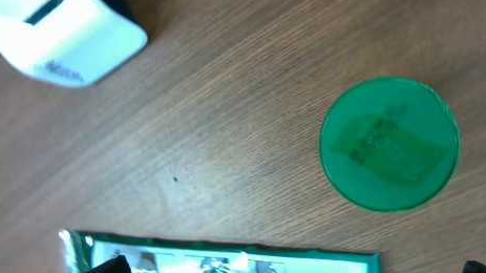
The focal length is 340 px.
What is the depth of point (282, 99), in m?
0.259
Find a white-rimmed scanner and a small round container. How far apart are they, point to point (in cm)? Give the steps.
White-rimmed scanner: pixel (47, 8), depth ≈ 22.7 cm
Small round container: pixel (389, 130), depth ≈ 15.7 cm
Offset in the image plane ≈ 22.7 cm
Depth offset = 22.7 − 15.7 = 7.0 cm
Total distance = √(offset in the image plane² + depth offset²) = √(22.7² + 7.0²) = 23.8 cm
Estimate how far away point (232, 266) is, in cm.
27.1
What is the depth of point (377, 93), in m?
0.159
